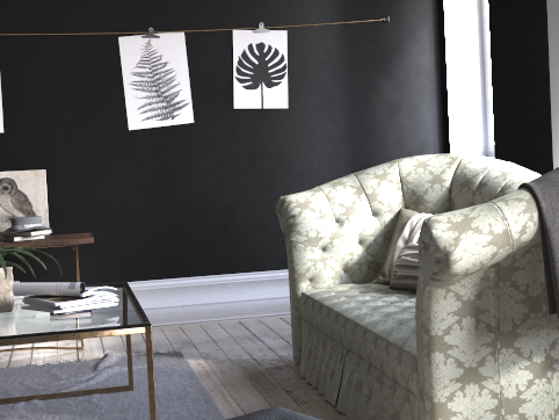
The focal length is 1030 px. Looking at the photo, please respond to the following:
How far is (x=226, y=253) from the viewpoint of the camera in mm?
7539

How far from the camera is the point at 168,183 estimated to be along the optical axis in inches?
292

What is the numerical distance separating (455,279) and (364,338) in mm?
1044

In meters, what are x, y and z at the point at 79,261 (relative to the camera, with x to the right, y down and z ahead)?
(-1.40, 0.36, 7.32)

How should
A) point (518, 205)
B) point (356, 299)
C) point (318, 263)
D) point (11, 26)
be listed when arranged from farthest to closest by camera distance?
point (11, 26) > point (318, 263) > point (356, 299) > point (518, 205)

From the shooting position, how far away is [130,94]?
7.35 m

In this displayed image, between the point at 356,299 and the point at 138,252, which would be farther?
the point at 138,252

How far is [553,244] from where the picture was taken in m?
3.35

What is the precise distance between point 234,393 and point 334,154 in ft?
9.58

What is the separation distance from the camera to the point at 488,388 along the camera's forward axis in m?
3.59

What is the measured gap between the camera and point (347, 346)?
4.69 metres

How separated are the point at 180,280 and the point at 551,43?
3188 millimetres

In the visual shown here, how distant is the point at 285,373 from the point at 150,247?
2.18 metres

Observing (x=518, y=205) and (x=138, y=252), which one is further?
(x=138, y=252)

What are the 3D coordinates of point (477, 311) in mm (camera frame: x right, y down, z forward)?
(690, 354, 3557)

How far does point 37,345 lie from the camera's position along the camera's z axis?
22.7ft

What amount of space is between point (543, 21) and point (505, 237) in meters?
3.15

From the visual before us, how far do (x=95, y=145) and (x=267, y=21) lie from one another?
5.02 feet

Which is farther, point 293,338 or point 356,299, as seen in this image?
point 293,338

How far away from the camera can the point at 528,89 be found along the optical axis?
638cm

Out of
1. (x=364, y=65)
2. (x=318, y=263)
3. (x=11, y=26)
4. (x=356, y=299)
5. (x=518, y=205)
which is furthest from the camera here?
(x=364, y=65)

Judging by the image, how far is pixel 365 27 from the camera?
7.68m

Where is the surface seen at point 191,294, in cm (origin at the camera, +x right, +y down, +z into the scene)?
(-63, 61, 748)
